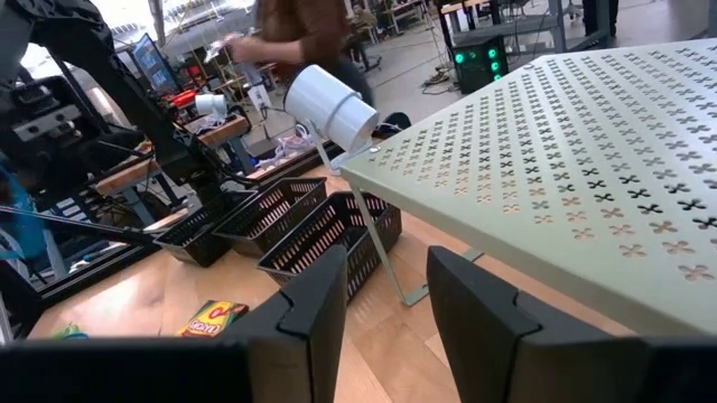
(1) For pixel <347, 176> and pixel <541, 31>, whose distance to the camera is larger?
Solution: pixel <541, 31>
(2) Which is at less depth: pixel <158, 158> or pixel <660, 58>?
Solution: pixel <660, 58>
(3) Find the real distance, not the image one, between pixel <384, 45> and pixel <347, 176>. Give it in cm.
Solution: roughly 497.1 centimetres
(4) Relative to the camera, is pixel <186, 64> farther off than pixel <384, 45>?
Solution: no
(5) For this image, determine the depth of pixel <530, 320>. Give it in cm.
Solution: roughly 6.3 centimetres
